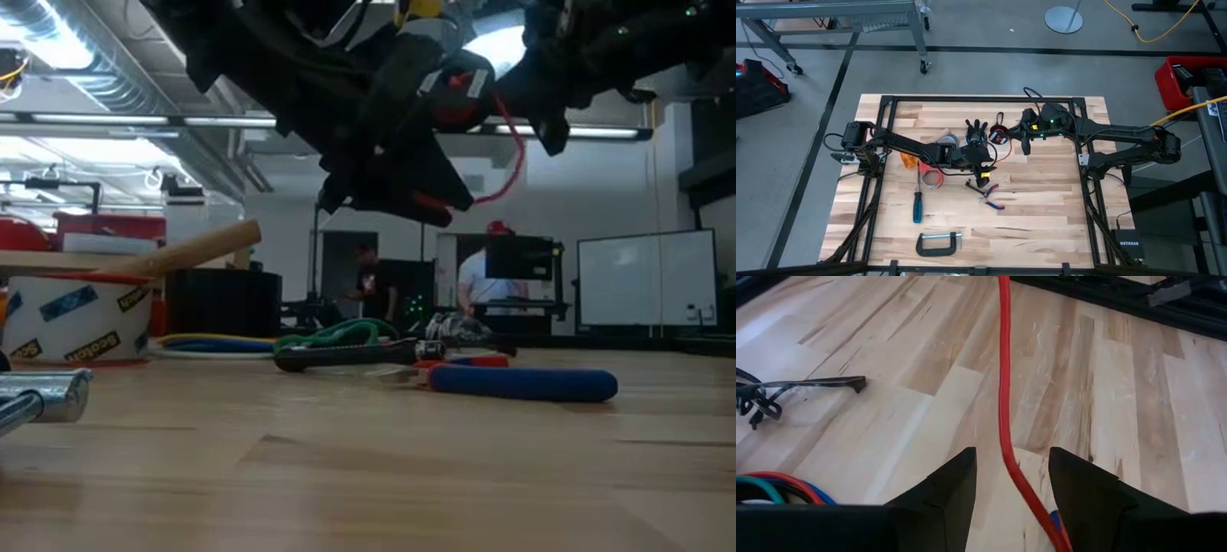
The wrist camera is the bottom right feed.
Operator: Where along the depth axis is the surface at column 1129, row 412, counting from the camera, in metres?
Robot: around 0.28 metres
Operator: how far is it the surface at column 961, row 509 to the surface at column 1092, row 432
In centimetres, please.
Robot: around 22 centimetres
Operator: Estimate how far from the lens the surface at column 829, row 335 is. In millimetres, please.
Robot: around 296 millimetres
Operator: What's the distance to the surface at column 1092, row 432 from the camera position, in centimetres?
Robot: around 26 centimetres
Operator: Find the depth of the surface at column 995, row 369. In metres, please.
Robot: around 0.30 metres
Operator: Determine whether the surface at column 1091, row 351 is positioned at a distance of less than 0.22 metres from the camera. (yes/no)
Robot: no
